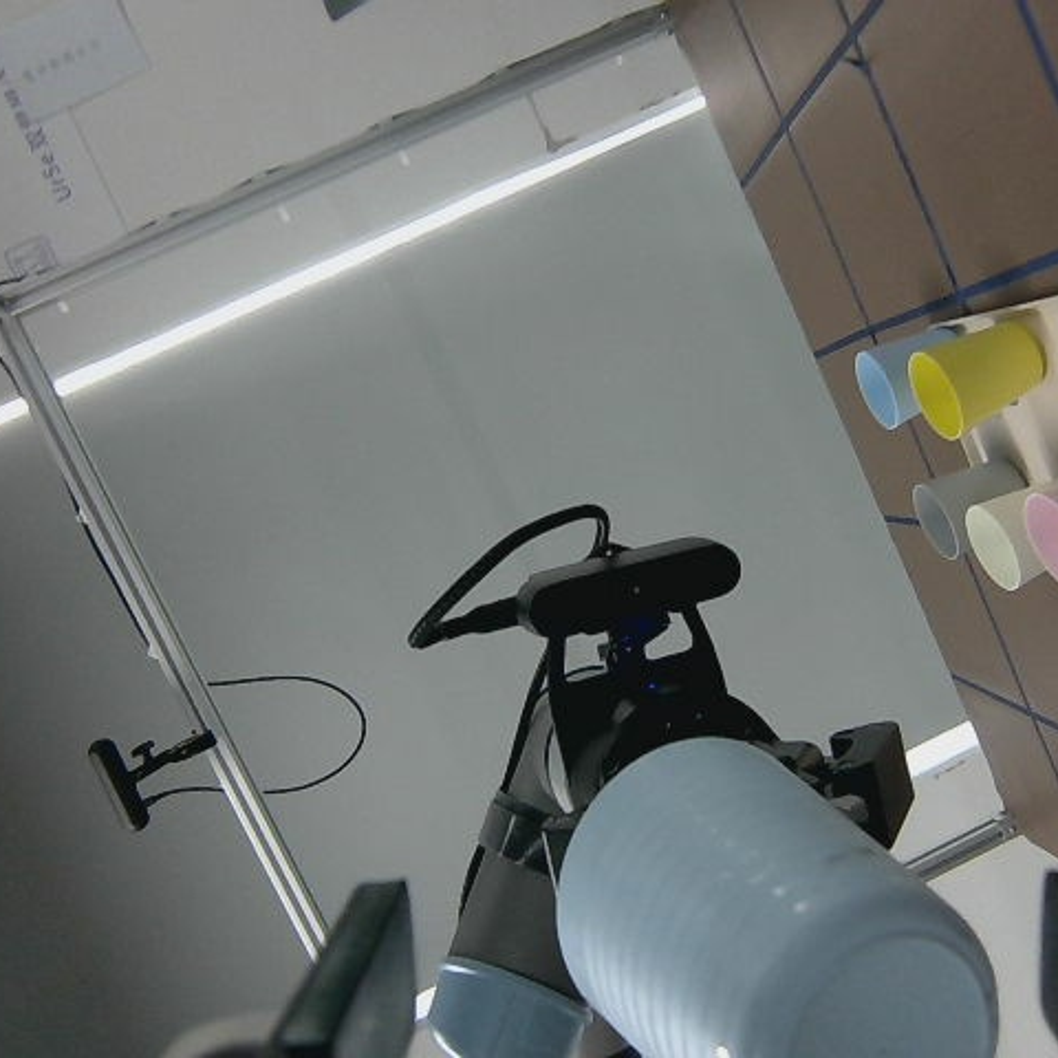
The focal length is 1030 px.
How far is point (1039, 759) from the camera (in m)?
1.245
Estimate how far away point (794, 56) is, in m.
1.004
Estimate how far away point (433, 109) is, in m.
1.394
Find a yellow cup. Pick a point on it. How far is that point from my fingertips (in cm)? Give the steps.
Where the fingertips would meet: pixel (719, 898), depth ≈ 16.0 cm
Yellow cup: pixel (964, 380), depth ≈ 81.1 cm
Forward = object depth - fingertip depth = 81.1 - 16.0 = 65.1 cm
Right of the fingertips ≈ 24.2 cm
Down from the fingertips ≈ -17.5 cm
Distance = √(forward² + right² + down²) = √(65.1² + 24.2² + (-17.5)²) = 71.6 cm
